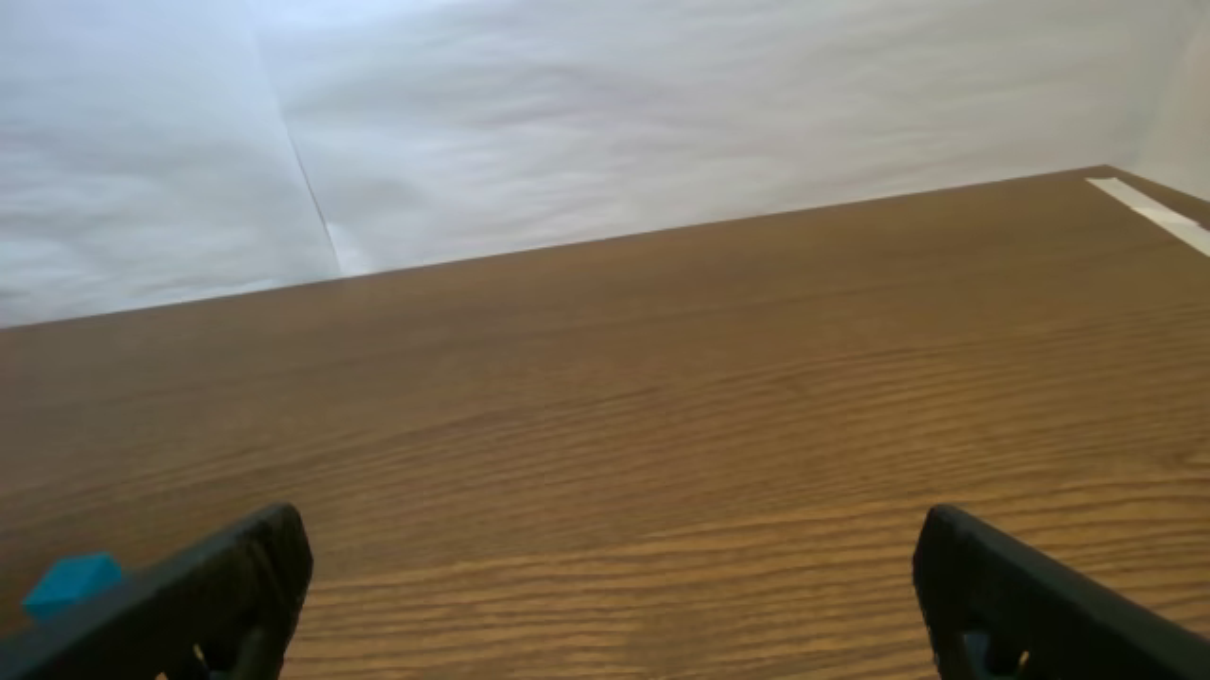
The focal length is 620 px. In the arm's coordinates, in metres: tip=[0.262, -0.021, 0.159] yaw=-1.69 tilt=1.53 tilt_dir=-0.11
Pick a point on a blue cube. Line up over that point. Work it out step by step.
Blue cube: pixel (70, 580)
Where the gripper would land: below the image
Error right in the image ≈ -0.285 m
Error up in the image ≈ 0.125 m
Image right, in the arm's axes = (cos(yaw), sin(yaw)) = (cos(-1.69), sin(-1.69)) = (-0.119, -0.993)
Image up, in the arm's axes = (-sin(yaw), cos(yaw)) = (0.993, -0.119)
Move = error right × image right + error up × image up = -0.285 × (-0.119, -0.993) + 0.125 × (0.993, -0.119) = (0.158, 0.268) m
Goal = tip + move = (0.262, -0.021) + (0.158, 0.268) = (0.420, 0.247) m
Length of the move = √(0.158² + 0.268²) = 0.311 m
Lined up before the move (within 0.02 m)? 0.311 ≥ 0.02, so no
